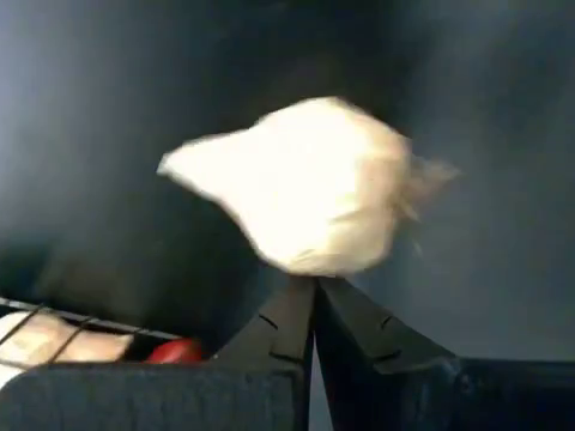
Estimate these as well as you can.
Relative to the camera, pixel (532,262) sits at a depth of 12 cm.
Measured from the camera, the farther of pixel (336,150) and pixel (47,286) is pixel (47,286).
Looking at pixel (355,299) and pixel (127,293), the camera sits closer to pixel (355,299).
Along the camera's viewing axis, pixel (353,186) is 9 cm out.
